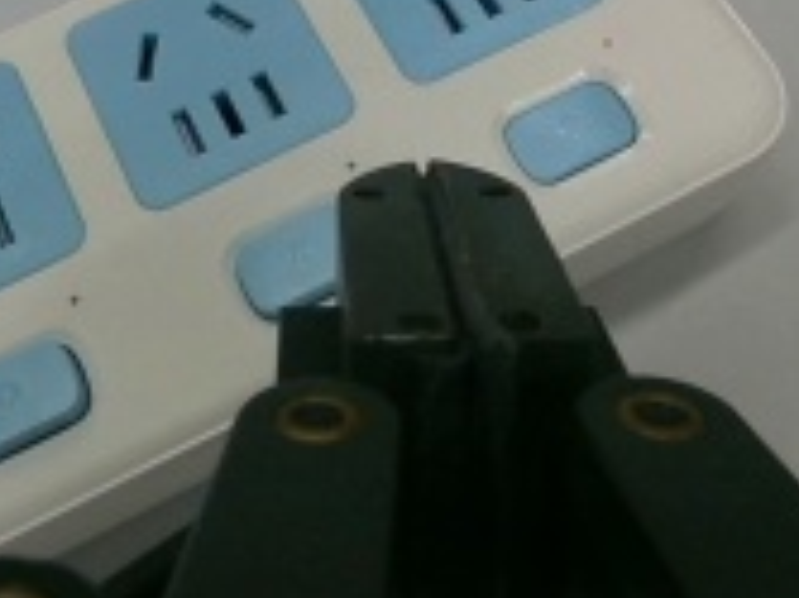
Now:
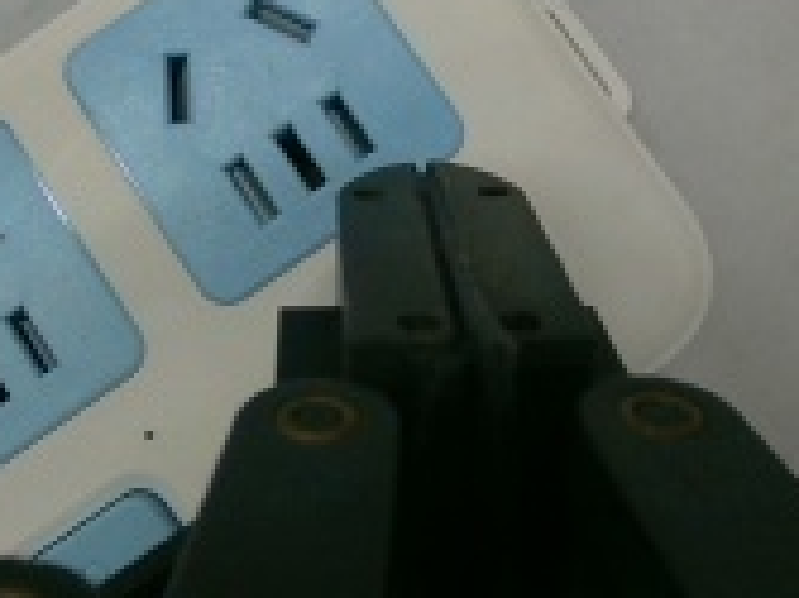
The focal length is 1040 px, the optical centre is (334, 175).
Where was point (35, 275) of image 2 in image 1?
[278, 51]
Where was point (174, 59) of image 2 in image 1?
out of view
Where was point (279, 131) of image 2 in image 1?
out of view
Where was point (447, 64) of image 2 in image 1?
out of view
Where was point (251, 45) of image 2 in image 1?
out of view
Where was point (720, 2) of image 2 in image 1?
out of view
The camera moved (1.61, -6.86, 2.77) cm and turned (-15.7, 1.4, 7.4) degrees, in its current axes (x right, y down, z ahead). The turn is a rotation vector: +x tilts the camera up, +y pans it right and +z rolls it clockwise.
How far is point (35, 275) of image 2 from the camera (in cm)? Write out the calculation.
Same point in image 1: (278, 51)
Lens distortion: small
Without the rotation = (278, 51) rotated by (15.7, -1.4, -7.4) degrees = (211, -245)
Shift in y = -245 - 275 = -520 px
Pixels from centre = -245 - 175 = -420 px
Depth = (focal length * move down - pixels from centre * move ahead) / shift = (1040 * (-6.86) - (-420) * 2.77) / (-520) = (-7134.4 - (-1163.4)) / (-520) = -5971 / (-520) = 11.5 cm
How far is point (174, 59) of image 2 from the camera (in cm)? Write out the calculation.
Same point in image 1: out of view, so can't triangulate
Depth ≈ 11.7 cm
